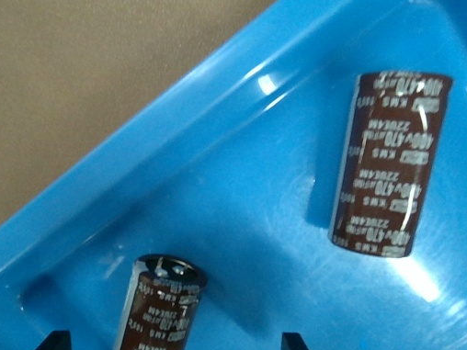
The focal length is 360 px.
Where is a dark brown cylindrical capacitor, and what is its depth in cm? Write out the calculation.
Pixel: (399, 105)
Edges: (365, 252), (407, 72)
Size in pixels = √((407 - 365)² + (252 - 72)²) = 185 px
Physical size ≈ 5.9 cm
Distance from the camera = focal length · physical size / size in pixels = 360 · 5.9 / 185 = 11.5 cm
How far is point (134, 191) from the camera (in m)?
0.144
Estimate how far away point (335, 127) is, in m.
0.139
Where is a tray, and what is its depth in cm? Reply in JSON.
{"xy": [217, 178], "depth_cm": 14.6}
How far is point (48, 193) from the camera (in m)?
0.120
